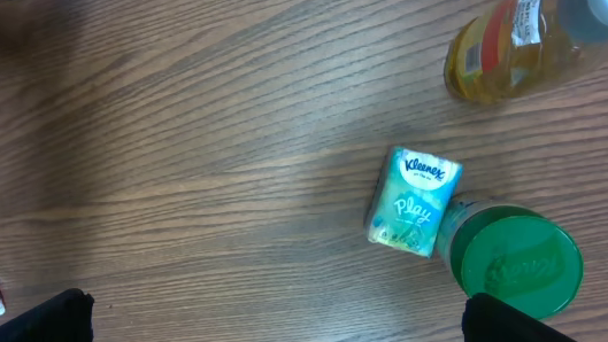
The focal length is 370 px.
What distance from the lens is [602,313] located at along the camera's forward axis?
0.296m

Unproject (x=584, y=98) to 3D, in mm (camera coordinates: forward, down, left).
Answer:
(280, -53, -205)

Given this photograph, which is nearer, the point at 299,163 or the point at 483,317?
the point at 483,317

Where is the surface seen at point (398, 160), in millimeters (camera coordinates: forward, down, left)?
(274, -8, -68)

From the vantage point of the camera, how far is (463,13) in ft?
0.931

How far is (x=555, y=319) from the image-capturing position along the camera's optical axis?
11.86 inches

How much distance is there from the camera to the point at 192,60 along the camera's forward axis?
1.025ft

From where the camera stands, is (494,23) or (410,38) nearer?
(494,23)

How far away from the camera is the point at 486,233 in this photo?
0.219 meters

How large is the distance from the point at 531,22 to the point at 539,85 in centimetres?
4.8

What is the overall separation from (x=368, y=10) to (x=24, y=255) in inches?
15.54

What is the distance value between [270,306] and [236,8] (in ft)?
0.844

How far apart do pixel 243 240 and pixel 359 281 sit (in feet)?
0.347

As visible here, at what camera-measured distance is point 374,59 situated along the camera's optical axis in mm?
295

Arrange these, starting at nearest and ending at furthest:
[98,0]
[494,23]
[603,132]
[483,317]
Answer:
[483,317], [494,23], [603,132], [98,0]

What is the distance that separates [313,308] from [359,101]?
7.11 inches

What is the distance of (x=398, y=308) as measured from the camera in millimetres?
316

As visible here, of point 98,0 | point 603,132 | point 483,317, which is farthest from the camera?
point 98,0

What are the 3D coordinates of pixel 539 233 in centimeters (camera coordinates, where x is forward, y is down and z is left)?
(21.6, 3.5, -13.3)

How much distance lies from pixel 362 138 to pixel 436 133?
0.057m

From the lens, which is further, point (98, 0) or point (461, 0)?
point (98, 0)

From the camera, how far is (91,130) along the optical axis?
0.331 m

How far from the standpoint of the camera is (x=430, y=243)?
280 mm
